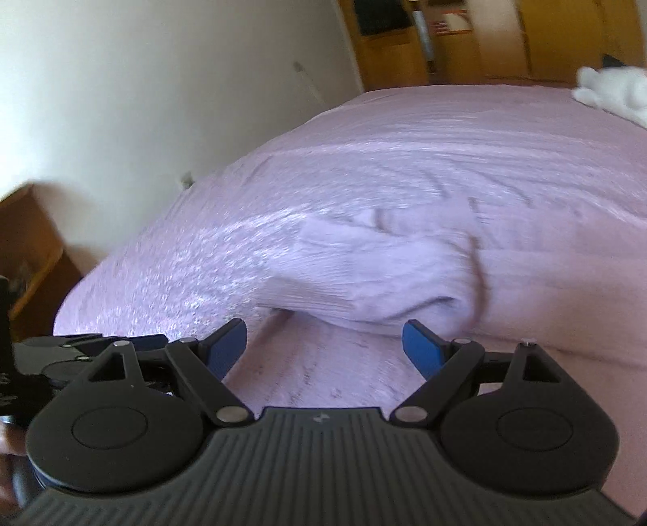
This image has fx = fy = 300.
<question>How far into the scene is pixel <393, 295>, counting from the camera (metres)?</question>
<answer>0.274 meters.</answer>
<question>What's the z-distance of pixel <320, 86> from the camera (metres)?</question>
<answer>2.546 meters.</answer>
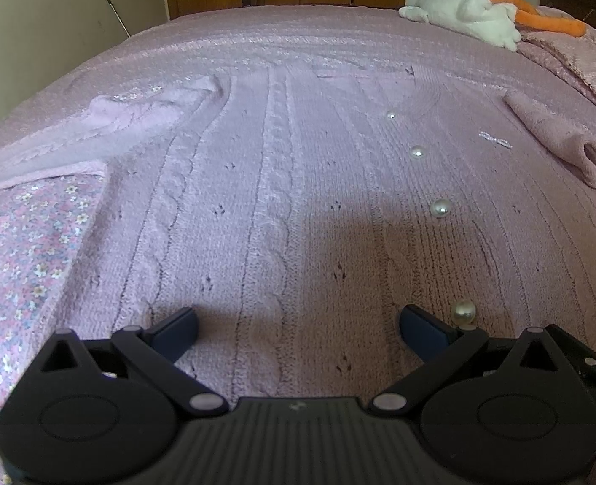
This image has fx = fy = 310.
<question>How far into the scene is pixel <216, 459>, counting from the camera (metres)?</question>
<answer>0.044 meters.</answer>
<question>What's the z-distance of pixel <506, 210> from the camera (metres)?</question>
<answer>0.186 meters.</answer>
